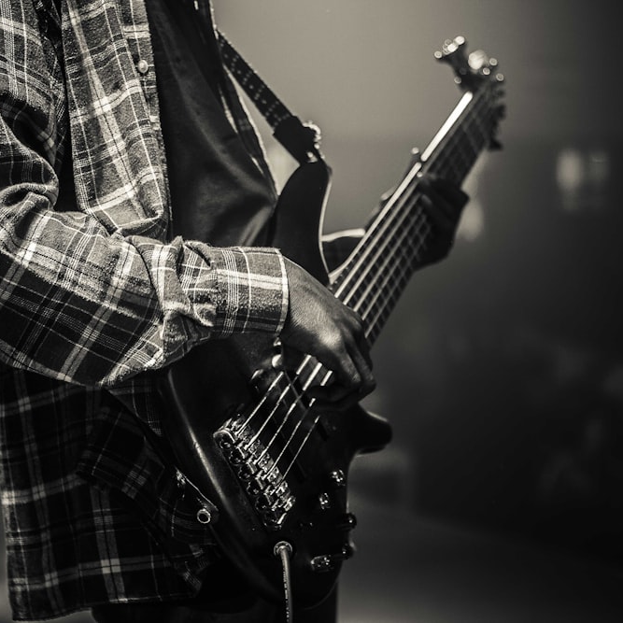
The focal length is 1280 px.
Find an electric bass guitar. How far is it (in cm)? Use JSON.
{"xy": [267, 397], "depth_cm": 165.5}
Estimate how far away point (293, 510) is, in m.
1.654
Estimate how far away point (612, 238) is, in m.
2.470
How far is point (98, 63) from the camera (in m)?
1.678
